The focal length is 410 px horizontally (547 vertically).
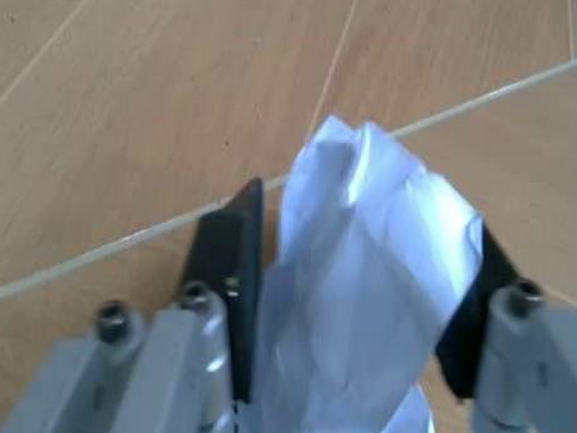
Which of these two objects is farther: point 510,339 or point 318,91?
point 318,91

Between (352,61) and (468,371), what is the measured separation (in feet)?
0.531

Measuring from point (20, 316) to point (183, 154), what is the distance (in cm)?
8.2

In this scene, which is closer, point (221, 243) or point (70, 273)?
point (221, 243)

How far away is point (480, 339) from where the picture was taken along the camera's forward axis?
97mm

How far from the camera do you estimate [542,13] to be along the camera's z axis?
0.913 ft

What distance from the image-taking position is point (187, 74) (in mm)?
211

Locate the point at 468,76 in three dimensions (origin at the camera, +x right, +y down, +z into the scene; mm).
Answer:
(109, -63, 240)

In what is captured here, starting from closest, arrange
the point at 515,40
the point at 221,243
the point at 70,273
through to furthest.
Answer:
the point at 221,243, the point at 70,273, the point at 515,40

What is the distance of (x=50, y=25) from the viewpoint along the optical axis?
0.213m

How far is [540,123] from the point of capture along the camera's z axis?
0.760ft

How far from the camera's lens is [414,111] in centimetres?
22.3

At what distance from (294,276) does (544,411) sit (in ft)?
0.210

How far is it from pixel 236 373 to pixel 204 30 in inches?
6.69

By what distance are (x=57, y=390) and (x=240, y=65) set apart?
0.554ft

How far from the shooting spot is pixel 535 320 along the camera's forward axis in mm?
83

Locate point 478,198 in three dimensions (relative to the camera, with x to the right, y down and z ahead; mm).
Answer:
(96, -7, 203)

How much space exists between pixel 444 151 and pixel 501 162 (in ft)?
0.106

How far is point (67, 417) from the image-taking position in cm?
7.4

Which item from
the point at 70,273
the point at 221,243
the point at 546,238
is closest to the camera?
the point at 221,243

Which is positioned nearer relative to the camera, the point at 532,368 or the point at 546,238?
the point at 532,368

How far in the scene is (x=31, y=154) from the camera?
18.0cm

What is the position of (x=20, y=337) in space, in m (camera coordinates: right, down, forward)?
(-0.100, 0.034, 0.149)
